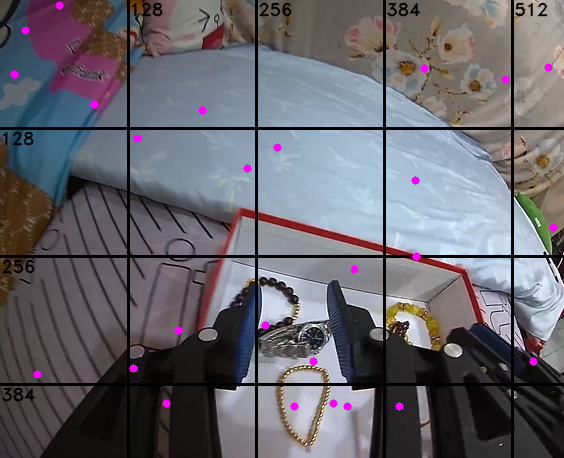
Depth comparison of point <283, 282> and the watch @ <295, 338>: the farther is point <283, 282>.
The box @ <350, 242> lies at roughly 19cm from the camera.
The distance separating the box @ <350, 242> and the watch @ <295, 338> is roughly 9cm.
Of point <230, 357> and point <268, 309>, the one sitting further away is point <268, 309>.
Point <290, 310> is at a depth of 20cm.
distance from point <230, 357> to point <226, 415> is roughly 11cm
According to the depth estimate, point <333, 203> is 26cm from the camera.
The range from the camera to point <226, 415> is 13cm.
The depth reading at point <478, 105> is 71cm.
